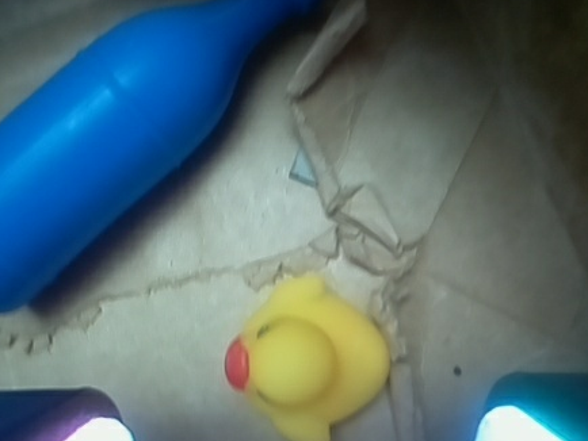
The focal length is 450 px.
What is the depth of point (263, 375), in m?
0.09
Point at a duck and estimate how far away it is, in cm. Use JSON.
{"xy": [308, 357], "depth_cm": 9.1}
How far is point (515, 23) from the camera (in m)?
0.11
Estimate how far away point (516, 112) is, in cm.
11.0
